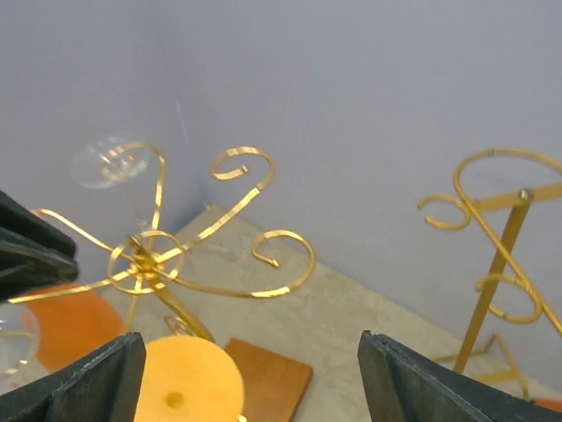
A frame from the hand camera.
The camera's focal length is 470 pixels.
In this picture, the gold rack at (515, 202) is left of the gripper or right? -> Should be right.
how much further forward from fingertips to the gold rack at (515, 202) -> 0.161 metres.
